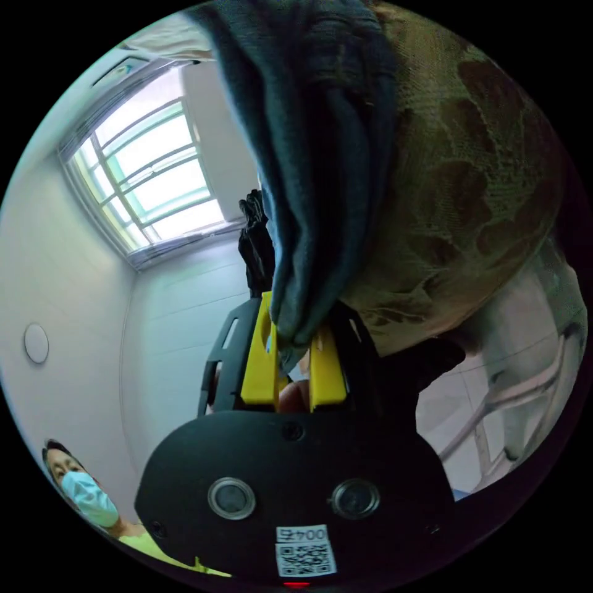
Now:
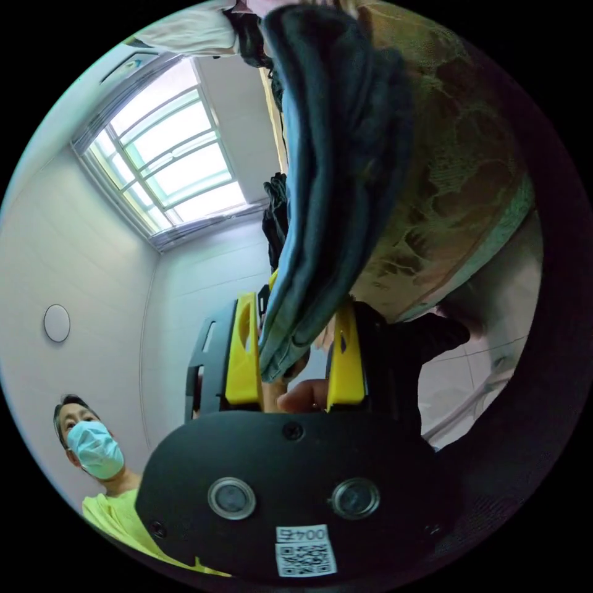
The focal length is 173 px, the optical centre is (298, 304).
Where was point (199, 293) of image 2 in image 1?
[176, 315]
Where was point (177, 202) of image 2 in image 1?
[155, 219]
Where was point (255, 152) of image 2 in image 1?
[233, 169]
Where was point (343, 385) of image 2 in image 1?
moved
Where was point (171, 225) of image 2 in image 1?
[149, 243]
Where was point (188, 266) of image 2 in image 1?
[165, 286]
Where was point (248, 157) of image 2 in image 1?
[226, 174]
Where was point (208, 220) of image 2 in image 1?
[186, 238]
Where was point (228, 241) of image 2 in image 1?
[206, 261]
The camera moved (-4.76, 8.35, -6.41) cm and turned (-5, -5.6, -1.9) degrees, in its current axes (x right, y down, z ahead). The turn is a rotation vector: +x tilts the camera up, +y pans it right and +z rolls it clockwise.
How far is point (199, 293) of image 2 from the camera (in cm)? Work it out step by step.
Same point in image 1: (176, 315)
Lens distortion: too large to triangulate
Depth ≈ 256.2 cm
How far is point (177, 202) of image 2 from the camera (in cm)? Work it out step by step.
Same point in image 1: (155, 219)
Lens distortion: too large to triangulate
Depth ≈ 225.8 cm
